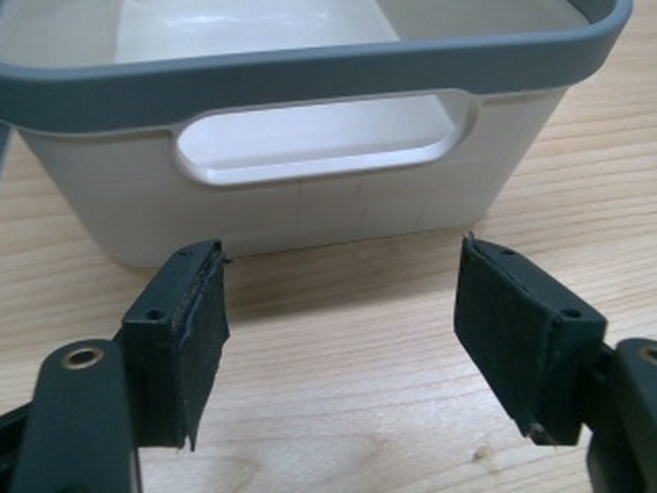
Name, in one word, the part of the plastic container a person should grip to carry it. Handle
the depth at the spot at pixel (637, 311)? 18.1 cm
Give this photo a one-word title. Reaching
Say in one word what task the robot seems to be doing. Grasping
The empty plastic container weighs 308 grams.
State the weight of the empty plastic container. The empty plastic container weighs 308 grams.
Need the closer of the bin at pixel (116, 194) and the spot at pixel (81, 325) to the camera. the bin at pixel (116, 194)
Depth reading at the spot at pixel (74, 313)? 16.1 cm
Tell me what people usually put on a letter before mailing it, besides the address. A postage stamp
